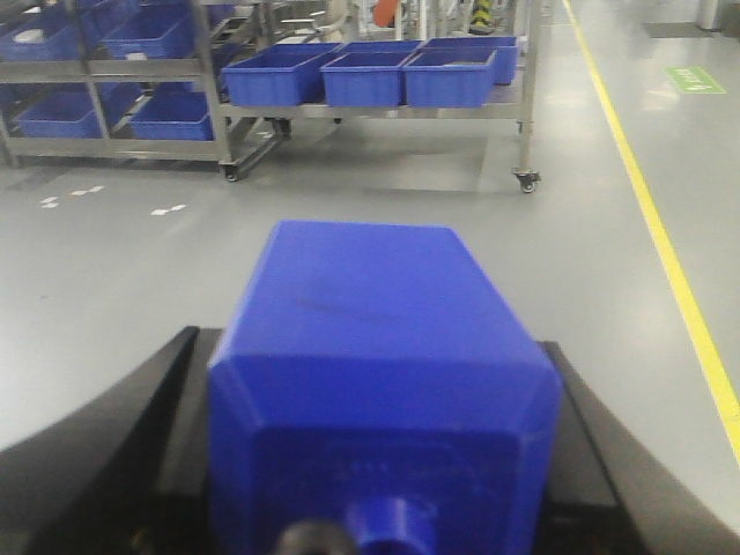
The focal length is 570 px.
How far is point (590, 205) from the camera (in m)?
2.37
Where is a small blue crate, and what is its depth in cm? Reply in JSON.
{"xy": [443, 78], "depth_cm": 230.4}
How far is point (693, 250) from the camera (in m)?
2.03
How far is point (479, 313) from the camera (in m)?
0.09
